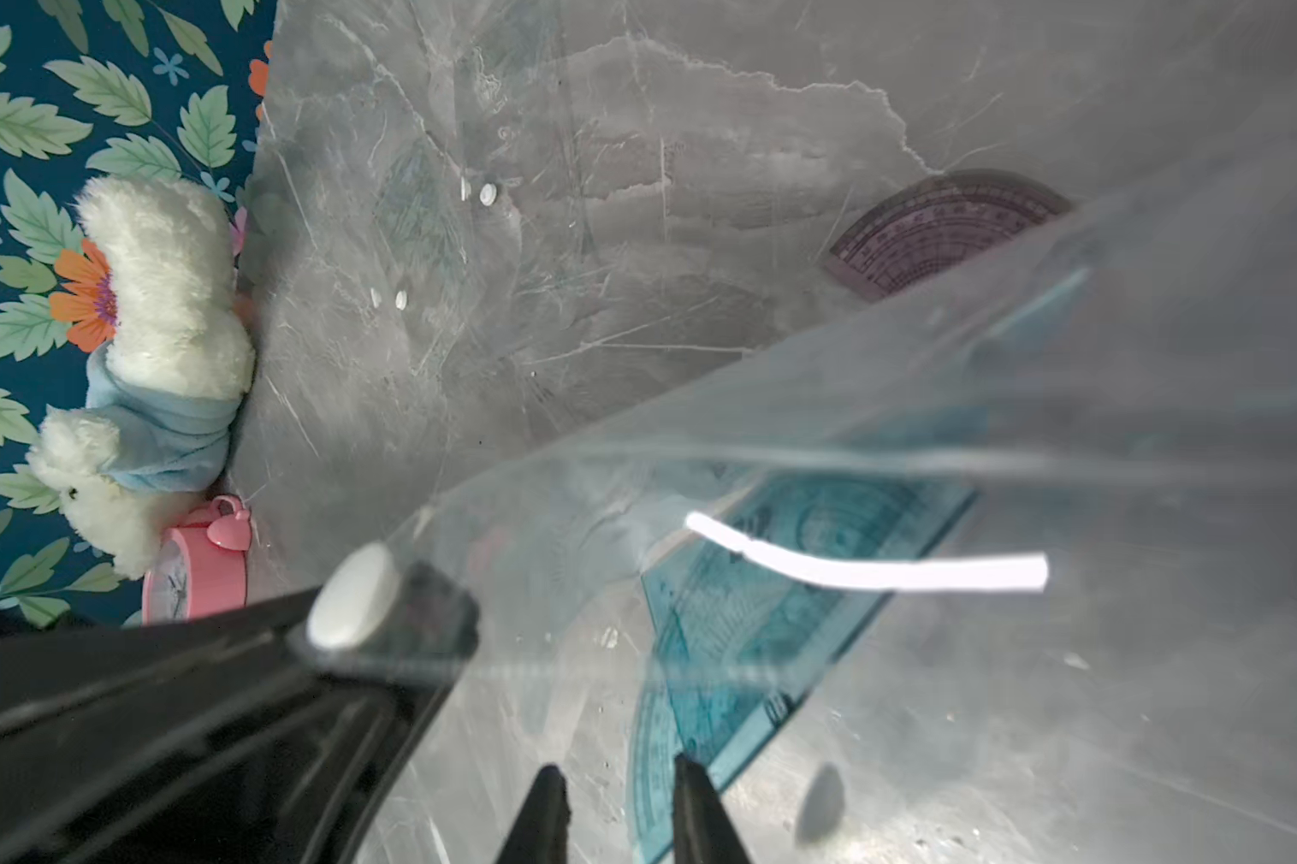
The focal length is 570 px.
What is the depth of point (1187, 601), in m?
0.162
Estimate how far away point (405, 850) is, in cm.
34.2
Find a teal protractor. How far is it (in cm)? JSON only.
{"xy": [733, 644], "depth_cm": 23.2}
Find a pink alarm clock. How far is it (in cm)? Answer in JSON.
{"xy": [196, 559], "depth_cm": 46.7}
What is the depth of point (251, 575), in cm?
48.6
